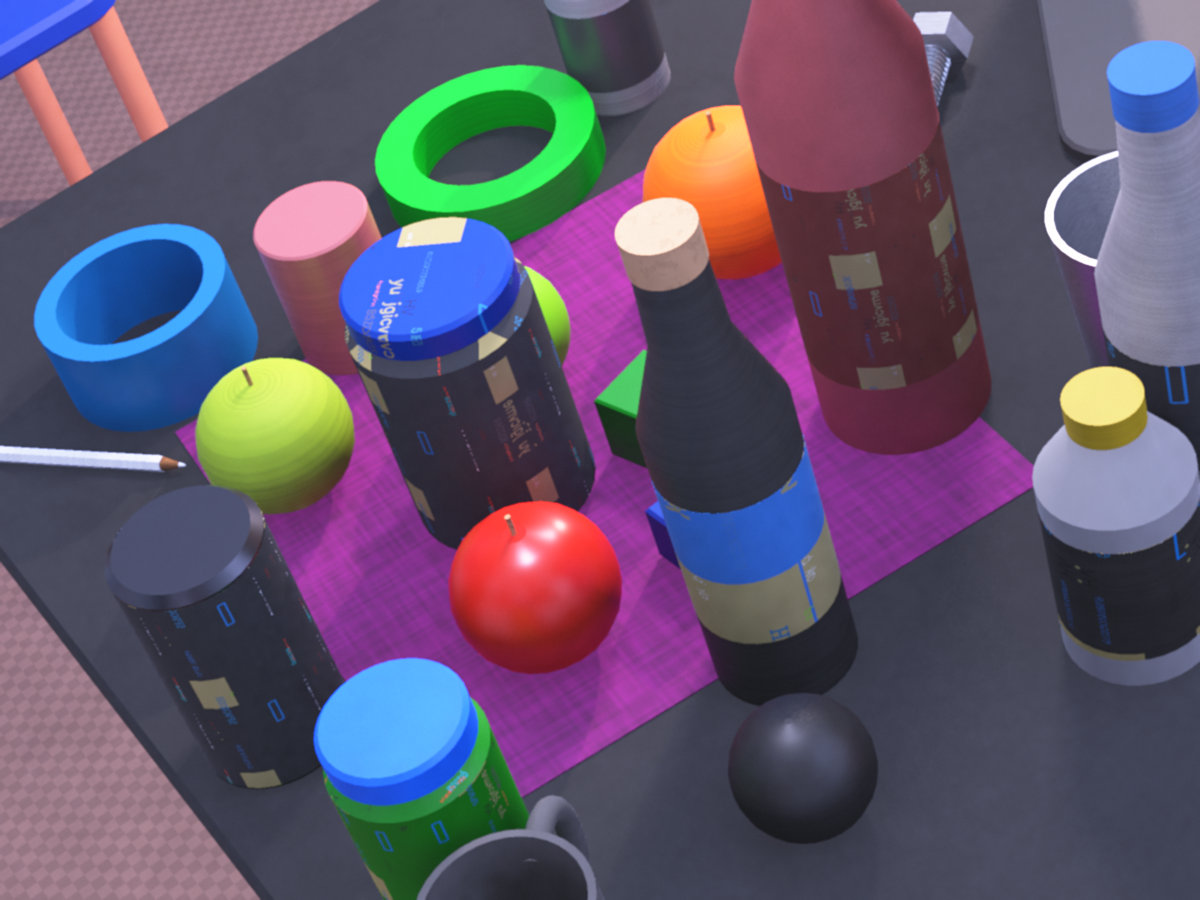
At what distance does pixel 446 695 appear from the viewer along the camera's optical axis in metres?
0.933

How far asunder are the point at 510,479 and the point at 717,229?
16.5 cm

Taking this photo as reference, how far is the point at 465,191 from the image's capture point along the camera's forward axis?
1.306 meters

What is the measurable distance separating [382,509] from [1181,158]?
426mm

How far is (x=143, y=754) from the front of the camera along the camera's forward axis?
228.9 cm

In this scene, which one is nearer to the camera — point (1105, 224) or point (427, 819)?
point (427, 819)

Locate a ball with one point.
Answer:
(803, 768)

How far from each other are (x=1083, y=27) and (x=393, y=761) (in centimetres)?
58.8

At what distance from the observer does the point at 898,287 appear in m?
1.072

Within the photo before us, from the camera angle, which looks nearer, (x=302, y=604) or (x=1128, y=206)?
(x=1128, y=206)

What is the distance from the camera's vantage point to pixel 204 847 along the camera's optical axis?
219.6cm

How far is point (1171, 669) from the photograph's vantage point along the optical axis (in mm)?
1014

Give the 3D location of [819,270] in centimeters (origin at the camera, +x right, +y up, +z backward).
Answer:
(9.0, 7.3, -107.2)

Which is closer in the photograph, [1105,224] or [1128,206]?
[1128,206]

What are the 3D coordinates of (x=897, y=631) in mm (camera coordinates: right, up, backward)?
(121, -74, -1069)

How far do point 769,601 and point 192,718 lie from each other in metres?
0.242

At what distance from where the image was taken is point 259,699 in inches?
41.41

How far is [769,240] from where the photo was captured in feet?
3.948
